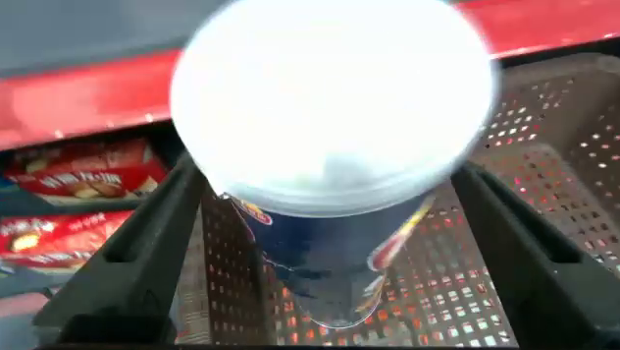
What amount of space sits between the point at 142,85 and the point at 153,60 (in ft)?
0.065

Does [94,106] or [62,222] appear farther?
[62,222]

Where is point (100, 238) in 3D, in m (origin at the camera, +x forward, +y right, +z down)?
(0.461, -0.302, 0.091)

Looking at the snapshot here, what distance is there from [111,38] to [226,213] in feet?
0.458

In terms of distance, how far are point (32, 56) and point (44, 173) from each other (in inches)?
15.86

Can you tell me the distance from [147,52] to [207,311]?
16.7 centimetres

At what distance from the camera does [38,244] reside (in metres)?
0.467

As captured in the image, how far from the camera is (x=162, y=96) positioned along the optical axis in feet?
0.623

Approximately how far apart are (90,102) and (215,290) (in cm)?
13.9

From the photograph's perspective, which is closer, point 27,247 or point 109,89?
point 109,89

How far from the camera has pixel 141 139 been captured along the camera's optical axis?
0.540 m

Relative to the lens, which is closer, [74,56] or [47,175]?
[74,56]

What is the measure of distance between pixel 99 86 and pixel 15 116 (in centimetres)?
5.2

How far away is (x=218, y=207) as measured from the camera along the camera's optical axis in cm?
23.6

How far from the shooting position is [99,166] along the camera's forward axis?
1.714ft

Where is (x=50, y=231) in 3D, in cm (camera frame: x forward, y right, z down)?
(47.5, -38.5, 8.4)

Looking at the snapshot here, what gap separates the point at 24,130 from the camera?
0.189 metres

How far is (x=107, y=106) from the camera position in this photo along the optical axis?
191 mm

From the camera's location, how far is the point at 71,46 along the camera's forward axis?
0.213m

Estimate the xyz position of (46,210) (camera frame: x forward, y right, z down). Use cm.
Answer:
(58.0, -47.8, 6.5)

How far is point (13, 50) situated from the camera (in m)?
0.221
